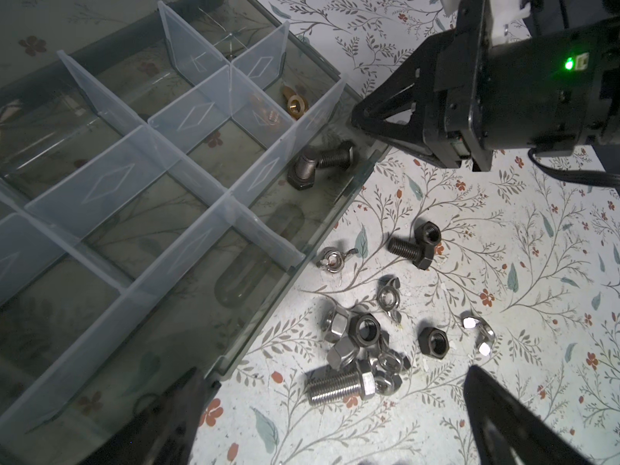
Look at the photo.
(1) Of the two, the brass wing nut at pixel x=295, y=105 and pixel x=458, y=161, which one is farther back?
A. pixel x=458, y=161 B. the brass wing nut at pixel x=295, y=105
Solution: B
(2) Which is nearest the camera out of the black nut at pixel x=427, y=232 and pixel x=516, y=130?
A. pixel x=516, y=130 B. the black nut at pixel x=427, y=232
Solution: A
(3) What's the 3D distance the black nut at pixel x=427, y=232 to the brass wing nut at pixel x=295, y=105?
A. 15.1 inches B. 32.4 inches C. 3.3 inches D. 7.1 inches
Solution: D
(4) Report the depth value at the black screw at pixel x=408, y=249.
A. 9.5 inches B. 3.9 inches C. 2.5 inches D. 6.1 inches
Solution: A
